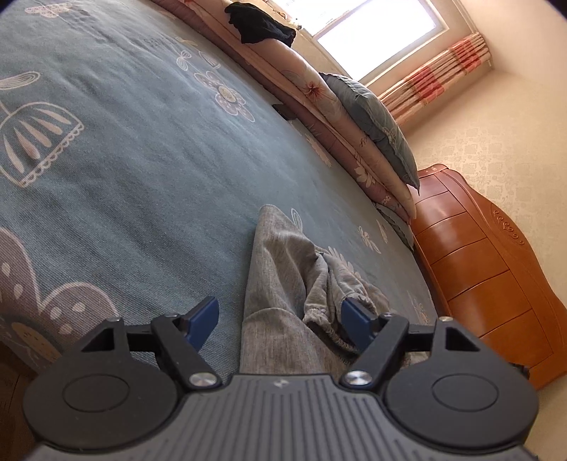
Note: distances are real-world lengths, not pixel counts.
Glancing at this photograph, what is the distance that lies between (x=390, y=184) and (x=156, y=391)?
135.6 centimetres

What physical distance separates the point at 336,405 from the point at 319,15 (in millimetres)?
2837

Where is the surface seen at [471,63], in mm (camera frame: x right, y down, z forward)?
(1992, -1833, 1724)

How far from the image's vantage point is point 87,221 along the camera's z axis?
15.6 cm

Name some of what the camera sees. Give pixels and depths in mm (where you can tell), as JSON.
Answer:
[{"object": "gathered cuff", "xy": [319, 315]}, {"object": "blue pillow", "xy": [372, 116], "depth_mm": 961}, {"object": "black garment", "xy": [262, 24], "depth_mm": 710}, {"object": "sweatpants", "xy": [283, 269], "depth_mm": 262}, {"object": "wooden headboard", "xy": [478, 255], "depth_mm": 1110}]

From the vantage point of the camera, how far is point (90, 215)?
0.16 metres

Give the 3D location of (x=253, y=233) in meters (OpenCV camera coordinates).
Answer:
(-0.031, -0.007, 0.305)

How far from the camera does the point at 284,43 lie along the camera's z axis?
2.894ft

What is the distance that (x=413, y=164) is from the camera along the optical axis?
3.962 feet

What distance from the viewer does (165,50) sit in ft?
1.34

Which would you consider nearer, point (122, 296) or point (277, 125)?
point (122, 296)

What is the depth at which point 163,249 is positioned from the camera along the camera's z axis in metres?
0.20

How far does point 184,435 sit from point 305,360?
0.17 meters

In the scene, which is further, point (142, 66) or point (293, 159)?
point (293, 159)

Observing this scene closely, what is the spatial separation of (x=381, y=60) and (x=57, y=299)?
2.95 meters

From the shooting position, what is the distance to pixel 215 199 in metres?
0.29

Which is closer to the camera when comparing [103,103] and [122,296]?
[122,296]

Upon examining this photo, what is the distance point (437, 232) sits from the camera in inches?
54.21
